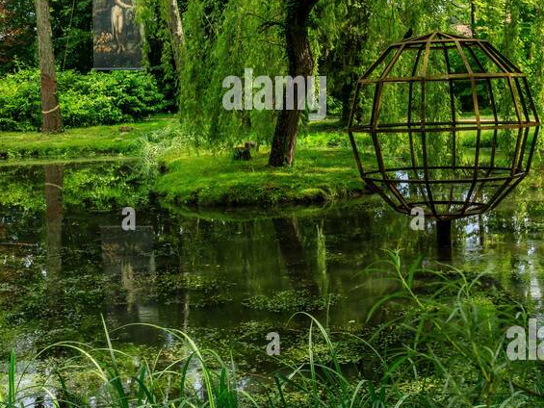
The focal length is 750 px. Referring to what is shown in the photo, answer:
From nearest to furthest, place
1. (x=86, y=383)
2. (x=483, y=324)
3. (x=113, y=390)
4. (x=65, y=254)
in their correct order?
(x=483, y=324) → (x=113, y=390) → (x=86, y=383) → (x=65, y=254)

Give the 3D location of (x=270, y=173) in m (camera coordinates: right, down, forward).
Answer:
(-0.03, -0.48, 11.60)

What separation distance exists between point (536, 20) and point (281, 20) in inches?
182

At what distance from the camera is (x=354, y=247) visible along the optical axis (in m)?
8.19

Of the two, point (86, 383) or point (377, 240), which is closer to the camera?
point (86, 383)

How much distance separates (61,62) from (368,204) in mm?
20306

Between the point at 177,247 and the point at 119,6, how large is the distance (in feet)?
55.1

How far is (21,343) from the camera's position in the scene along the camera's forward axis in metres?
5.46

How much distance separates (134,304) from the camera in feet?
21.5

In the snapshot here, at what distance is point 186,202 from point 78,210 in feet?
5.26

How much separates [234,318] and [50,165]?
12.0 metres

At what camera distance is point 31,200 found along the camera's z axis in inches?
476

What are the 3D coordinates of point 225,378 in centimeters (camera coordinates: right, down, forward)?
(-15, 57, 254)

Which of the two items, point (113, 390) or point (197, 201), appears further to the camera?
point (197, 201)

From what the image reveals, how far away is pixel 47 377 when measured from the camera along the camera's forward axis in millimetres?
4597

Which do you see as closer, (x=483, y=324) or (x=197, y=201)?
(x=483, y=324)

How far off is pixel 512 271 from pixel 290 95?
16.7 feet

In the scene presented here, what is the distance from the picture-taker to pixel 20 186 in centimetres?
1368

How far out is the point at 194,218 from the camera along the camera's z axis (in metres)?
10.3

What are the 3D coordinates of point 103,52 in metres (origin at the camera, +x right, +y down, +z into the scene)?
(-5.49, -4.96, 24.02)

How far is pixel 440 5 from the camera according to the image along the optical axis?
892 cm

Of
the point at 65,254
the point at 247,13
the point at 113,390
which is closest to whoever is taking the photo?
the point at 113,390

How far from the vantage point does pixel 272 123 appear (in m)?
11.6
